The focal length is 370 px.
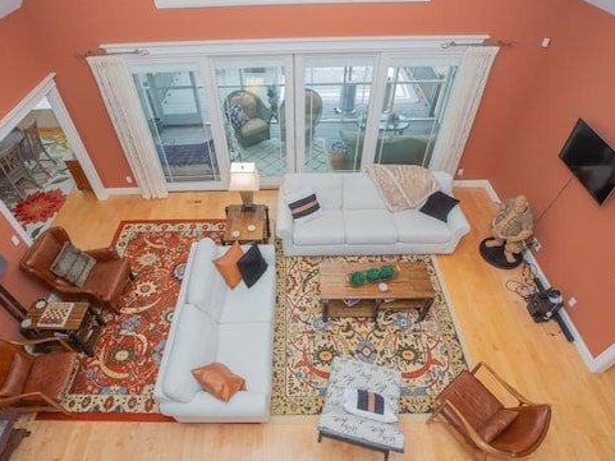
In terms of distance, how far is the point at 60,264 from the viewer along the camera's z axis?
436 cm

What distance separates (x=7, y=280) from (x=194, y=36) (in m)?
3.79

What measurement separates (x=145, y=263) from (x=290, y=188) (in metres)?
2.43

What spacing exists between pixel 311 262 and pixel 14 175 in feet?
18.3

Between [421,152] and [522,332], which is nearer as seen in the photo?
[522,332]

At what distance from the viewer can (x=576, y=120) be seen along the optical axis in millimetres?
4648

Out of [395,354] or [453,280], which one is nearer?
[395,354]

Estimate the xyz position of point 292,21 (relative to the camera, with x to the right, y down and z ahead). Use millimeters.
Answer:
(-206, -2693, 4709)

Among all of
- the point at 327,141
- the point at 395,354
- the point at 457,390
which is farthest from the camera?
the point at 327,141

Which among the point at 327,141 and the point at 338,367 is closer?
the point at 338,367

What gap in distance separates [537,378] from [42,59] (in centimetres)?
733

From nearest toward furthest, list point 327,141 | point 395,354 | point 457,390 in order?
point 457,390, point 395,354, point 327,141

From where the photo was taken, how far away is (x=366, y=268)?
15.6ft

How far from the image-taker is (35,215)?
615 cm

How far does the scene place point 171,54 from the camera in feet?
16.0

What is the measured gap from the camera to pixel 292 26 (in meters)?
4.75

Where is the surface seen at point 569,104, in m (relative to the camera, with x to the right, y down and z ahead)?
(3.26, -1.58, 4.75)

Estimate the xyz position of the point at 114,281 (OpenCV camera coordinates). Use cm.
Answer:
(-247, 65, 461)

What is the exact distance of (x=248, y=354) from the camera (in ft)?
12.9

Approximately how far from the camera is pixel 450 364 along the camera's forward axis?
14.4 feet

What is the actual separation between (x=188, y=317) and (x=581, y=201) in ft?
15.5

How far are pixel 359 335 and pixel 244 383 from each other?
62.6 inches

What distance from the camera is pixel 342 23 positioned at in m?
4.75
